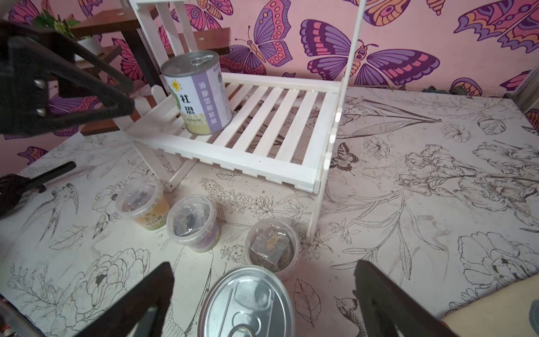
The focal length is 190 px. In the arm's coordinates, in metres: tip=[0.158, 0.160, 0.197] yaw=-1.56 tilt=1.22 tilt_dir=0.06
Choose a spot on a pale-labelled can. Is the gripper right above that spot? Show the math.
Pale-labelled can: at (191, 72)
Spot straight below the gripper: (276, 305)
Error right in the picture: about -0.086 m
Error up in the picture: about 0.196 m
Picture right, in the arm's axes = (cos(yaw), sin(yaw)) = (cos(-1.56), sin(-1.56)) = (0.011, -1.000)
Picture up, in the arm's axes = (-sin(yaw), cos(yaw)) = (1.000, 0.011)
Move = error right * picture right + error up * picture up = -0.086 * (0.011, -1.000) + 0.196 * (1.000, 0.011) = (0.195, 0.088) m
Target = tip + move = (0.158, 0.160) + (0.195, 0.088) = (0.353, 0.248) m
Length of the move = sqrt(0.195^2 + 0.088^2) = 0.214 m
Lined up (within 0.02 m)? 0.214 >= 0.02, so no
